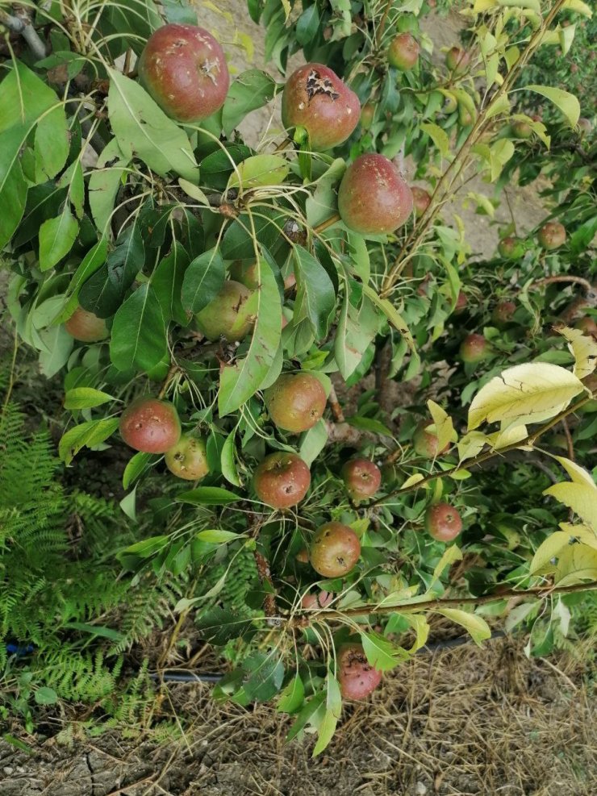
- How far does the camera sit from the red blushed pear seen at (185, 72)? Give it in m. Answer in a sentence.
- The z-distance from the camera to the red blushed pear seen at (185, 72) is 0.454 m.
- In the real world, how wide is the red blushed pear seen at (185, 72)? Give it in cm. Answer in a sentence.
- The red blushed pear seen at (185, 72) has a width of 6.0 cm.
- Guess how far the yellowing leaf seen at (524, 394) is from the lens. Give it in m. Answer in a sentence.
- The yellowing leaf seen at (524, 394) lies at roughly 0.463 m from the camera.
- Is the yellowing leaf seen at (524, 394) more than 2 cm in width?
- yes
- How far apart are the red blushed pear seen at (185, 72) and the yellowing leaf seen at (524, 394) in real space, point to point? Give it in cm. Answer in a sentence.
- In the real scene, the red blushed pear seen at (185, 72) and the yellowing leaf seen at (524, 394) are separated by 28.1 cm, point to point.
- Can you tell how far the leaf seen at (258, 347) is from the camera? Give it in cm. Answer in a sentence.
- The estimated depth of the leaf seen at (258, 347) from the camera is 50.8 cm.
